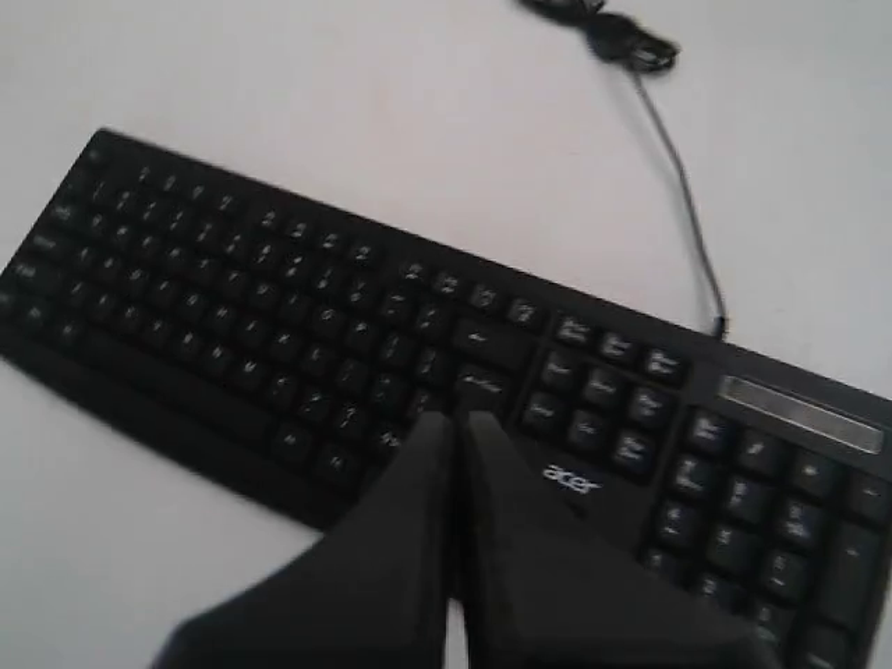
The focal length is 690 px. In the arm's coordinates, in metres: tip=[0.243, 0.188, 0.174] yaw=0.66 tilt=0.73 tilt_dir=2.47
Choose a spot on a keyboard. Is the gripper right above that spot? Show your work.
Keyboard: at (258, 331)
Spot straight below the gripper: (531, 533)
Error right in the picture: about -0.126 m
Error up in the picture: about 0.092 m
Picture right, in the arm's axes = (cos(yaw), sin(yaw)) = (cos(0.66), sin(0.66)) = (0.790, 0.613)
Picture up, in the arm's axes = (-sin(yaw), cos(yaw)) = (-0.613, 0.790)
Move = error right * picture right + error up * picture up = -0.126 * (0.790, 0.613) + 0.092 * (-0.613, 0.790) = (-0.156, -0.005) m
Goal = tip + move = (0.243, 0.188) + (-0.156, -0.005) = (0.087, 0.183) m
Distance to move = sqrt((-0.156)^2 + (-0.005)^2) = 0.156 m
Lined up (within 0.02 m)? 0.156 >= 0.02, so no
